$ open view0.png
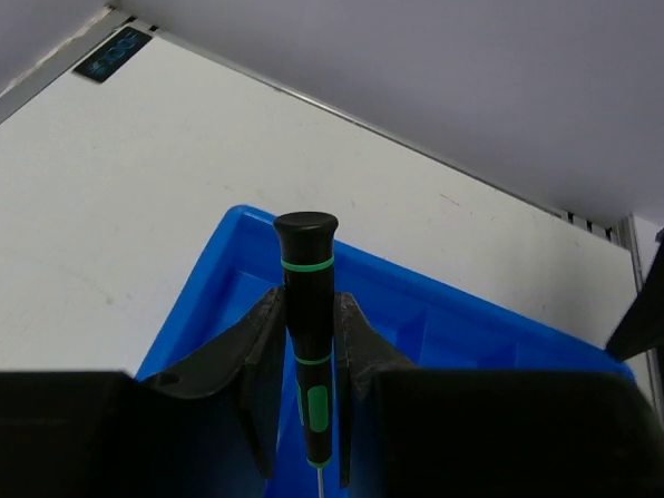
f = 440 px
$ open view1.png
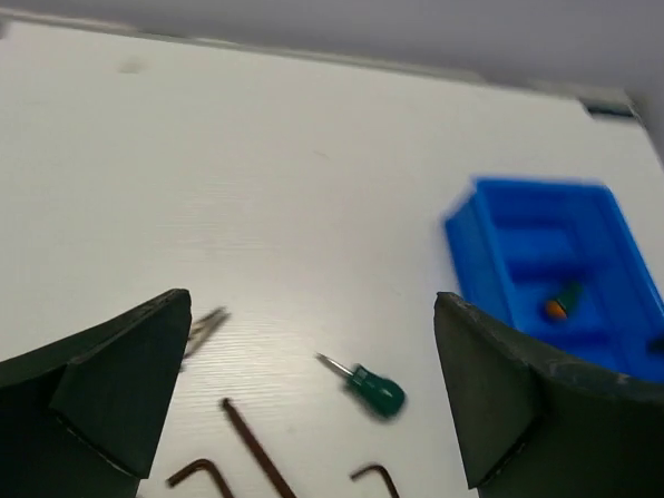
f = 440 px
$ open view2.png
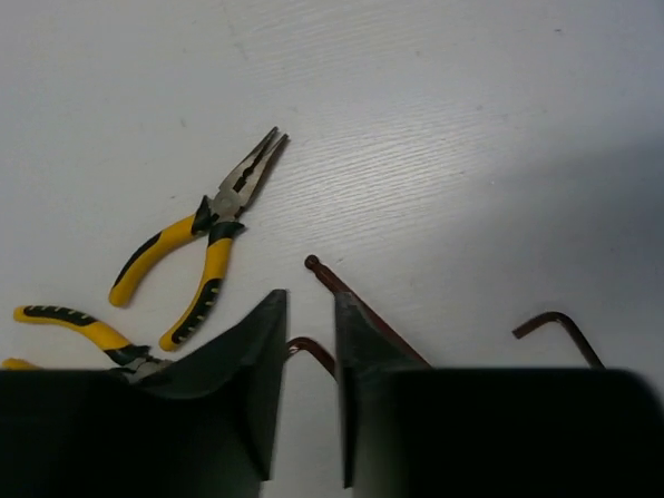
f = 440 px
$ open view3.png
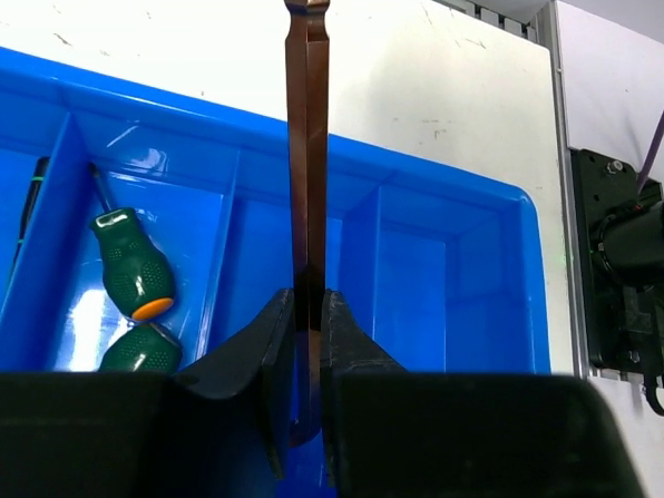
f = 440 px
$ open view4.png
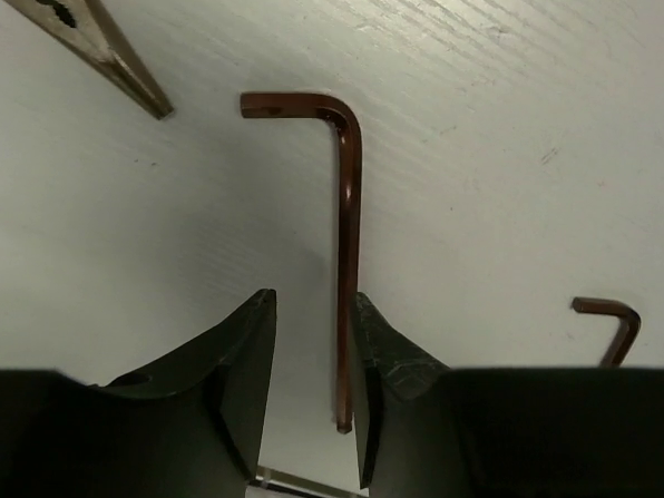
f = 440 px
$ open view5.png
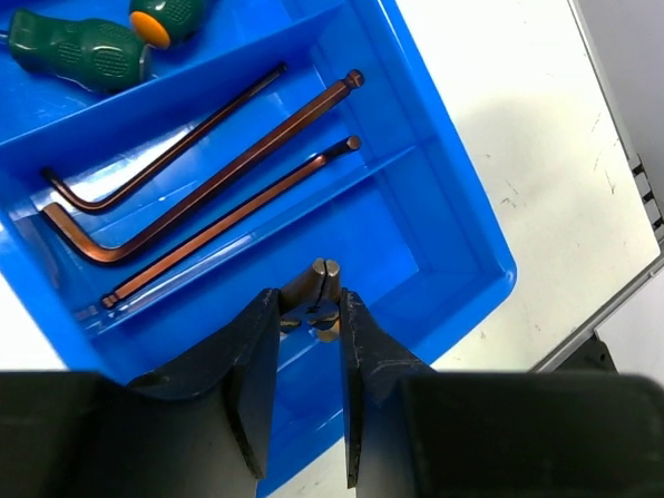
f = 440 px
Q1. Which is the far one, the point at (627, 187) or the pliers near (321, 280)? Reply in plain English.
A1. The point at (627, 187) lies farther out.

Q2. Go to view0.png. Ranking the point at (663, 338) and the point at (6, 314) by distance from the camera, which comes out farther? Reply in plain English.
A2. The point at (6, 314) is the farther one.

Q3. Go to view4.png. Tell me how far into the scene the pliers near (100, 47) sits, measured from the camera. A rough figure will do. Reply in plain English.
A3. Depth: 13 centimetres.

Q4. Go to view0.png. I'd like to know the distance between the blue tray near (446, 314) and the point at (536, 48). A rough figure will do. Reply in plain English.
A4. 33 centimetres or so.

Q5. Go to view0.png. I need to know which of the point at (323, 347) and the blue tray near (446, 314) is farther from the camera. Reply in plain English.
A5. The blue tray near (446, 314) is further.

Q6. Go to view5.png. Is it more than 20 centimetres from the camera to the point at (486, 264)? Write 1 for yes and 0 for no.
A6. 1

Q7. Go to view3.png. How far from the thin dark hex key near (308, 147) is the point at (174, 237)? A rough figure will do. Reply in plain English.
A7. It's about 18 centimetres.

